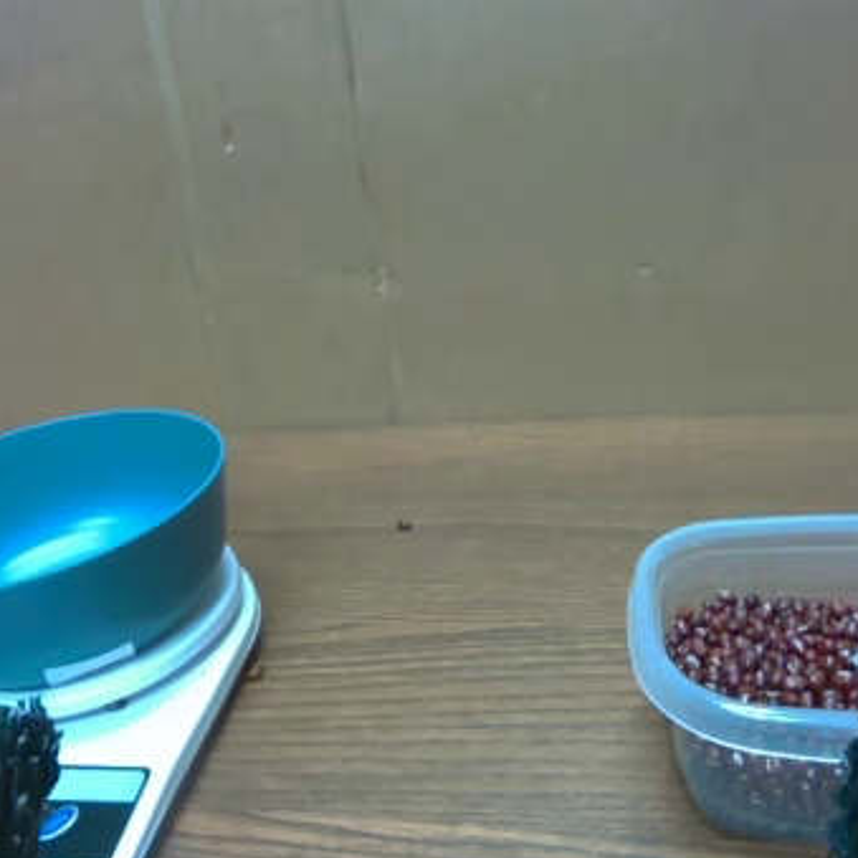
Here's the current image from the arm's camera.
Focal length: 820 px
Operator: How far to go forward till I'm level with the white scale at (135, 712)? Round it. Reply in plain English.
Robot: The along-axis distance from the fingertips to the white scale at (135, 712) works out to 20cm.
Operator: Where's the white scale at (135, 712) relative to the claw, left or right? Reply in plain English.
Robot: To grasp the white scale at (135, 712), the jaws have to slide left.
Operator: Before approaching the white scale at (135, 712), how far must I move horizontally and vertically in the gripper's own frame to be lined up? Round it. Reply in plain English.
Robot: The sideways and vertical offset from the gripper's axis to the white scale at (135, 712) is 14cm to the left and 17cm down.
